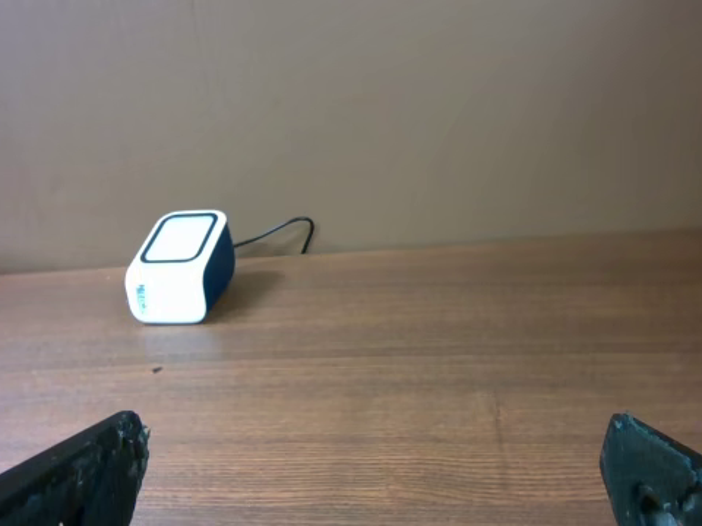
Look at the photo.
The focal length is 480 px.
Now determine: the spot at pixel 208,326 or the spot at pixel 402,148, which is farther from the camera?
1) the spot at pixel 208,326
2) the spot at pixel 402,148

2

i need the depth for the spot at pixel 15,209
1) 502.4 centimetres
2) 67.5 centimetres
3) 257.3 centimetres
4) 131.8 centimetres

2

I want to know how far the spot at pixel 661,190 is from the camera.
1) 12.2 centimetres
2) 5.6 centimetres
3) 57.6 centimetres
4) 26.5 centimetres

3

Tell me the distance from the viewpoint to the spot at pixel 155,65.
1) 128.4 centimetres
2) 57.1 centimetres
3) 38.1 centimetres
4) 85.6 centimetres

2

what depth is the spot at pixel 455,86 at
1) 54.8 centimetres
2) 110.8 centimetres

1

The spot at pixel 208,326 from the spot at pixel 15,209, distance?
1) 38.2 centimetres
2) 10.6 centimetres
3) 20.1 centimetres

1

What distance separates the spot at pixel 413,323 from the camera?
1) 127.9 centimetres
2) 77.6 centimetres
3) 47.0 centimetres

3

